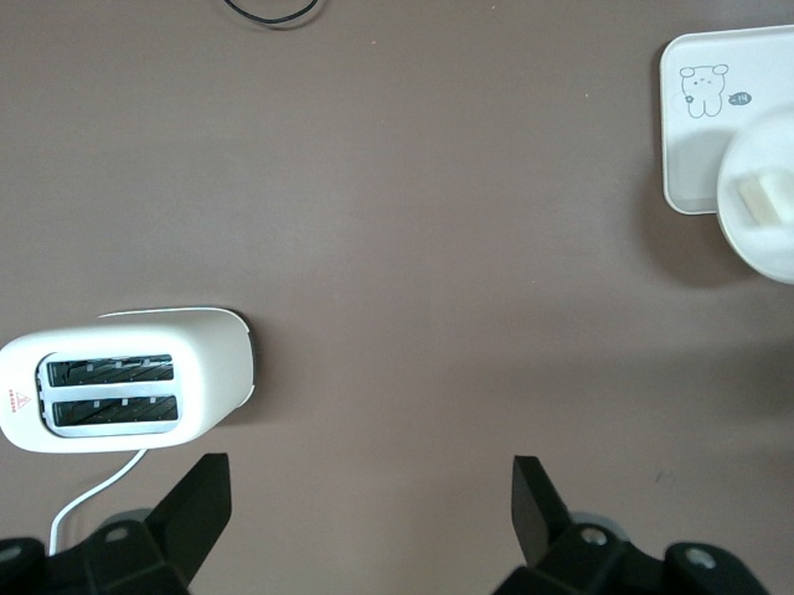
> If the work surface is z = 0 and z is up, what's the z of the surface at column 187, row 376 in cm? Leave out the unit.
15.4
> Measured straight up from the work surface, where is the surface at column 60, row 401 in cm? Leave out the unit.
14.3
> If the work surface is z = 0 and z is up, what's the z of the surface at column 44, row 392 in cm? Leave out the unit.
15.0
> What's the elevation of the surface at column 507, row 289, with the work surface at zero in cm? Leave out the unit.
0.0
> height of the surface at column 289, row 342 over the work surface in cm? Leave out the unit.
0.0
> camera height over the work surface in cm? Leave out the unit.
62.7
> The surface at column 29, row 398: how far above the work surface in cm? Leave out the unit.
15.6
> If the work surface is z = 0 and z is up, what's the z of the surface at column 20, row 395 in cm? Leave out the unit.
15.8
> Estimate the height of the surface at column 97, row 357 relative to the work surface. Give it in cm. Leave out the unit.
14.2
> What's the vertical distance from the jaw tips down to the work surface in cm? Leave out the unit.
46.8
